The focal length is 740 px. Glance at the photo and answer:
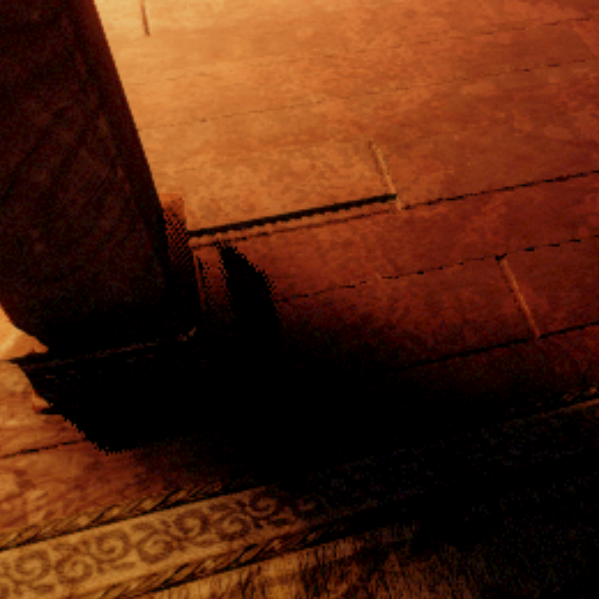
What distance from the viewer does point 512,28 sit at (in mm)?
2434

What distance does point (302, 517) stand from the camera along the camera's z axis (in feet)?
4.45

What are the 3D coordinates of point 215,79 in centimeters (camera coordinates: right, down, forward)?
(-24, -66, 236)

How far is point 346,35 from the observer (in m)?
2.47

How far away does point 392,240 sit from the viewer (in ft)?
6.06

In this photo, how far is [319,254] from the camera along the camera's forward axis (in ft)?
6.04

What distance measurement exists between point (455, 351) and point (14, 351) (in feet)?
2.89

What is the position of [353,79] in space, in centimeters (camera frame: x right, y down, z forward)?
(18, -67, 231)

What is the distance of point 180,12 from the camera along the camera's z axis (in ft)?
8.64

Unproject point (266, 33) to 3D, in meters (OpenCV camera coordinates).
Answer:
(-0.09, -0.86, 2.51)

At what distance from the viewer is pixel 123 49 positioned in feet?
8.23

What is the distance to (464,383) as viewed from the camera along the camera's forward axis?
155cm

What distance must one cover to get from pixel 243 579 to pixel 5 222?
0.71m

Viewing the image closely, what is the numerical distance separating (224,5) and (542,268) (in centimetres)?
153

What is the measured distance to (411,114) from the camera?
2177mm

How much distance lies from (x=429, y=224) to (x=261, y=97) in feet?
2.37
